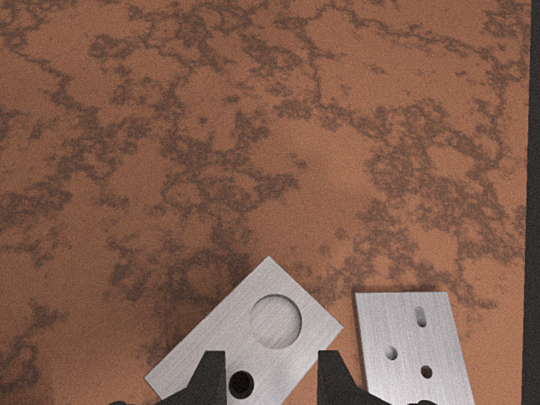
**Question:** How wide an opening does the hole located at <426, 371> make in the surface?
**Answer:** 0.7 cm

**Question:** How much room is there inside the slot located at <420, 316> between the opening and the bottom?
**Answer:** 0.6 cm

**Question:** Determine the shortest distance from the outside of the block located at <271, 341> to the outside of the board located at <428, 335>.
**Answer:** 2.4 cm

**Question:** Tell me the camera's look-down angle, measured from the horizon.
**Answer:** 64 deg

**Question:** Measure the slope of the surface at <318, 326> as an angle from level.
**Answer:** 0 deg

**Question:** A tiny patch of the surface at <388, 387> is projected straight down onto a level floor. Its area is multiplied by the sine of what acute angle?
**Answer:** 90 deg

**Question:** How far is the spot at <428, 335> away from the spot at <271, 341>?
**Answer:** 10.8 cm

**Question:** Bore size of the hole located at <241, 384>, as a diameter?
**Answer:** 1.1 cm

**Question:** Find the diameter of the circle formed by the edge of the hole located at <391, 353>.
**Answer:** 0.8 cm

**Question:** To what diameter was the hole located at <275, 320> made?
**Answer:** 2.5 cm

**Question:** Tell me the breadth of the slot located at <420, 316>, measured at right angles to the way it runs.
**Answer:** 0.6 cm

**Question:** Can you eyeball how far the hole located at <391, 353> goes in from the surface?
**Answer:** 0.6 cm

